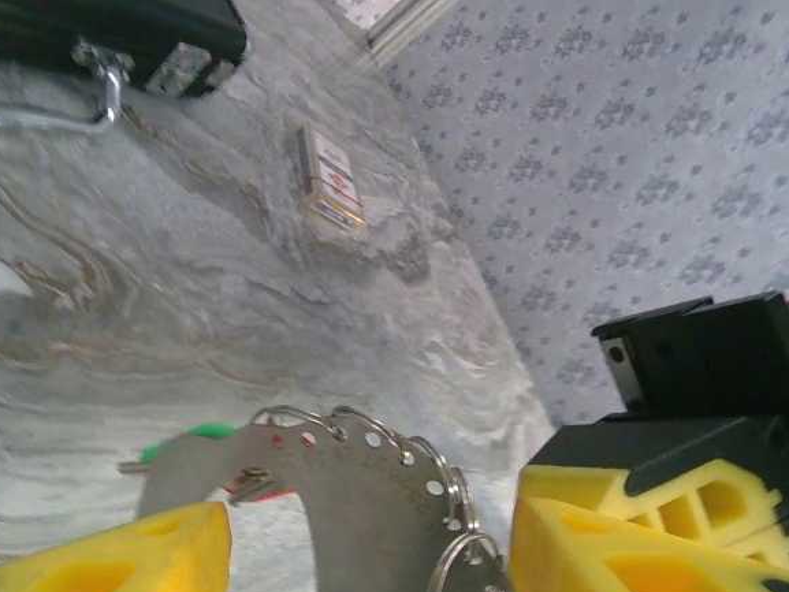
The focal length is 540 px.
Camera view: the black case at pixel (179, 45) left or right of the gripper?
left
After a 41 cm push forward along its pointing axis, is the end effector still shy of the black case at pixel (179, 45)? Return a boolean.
false
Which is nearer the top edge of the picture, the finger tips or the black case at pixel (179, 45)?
the black case at pixel (179, 45)
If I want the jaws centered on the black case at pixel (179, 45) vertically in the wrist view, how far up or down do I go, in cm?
up: 8.6 cm
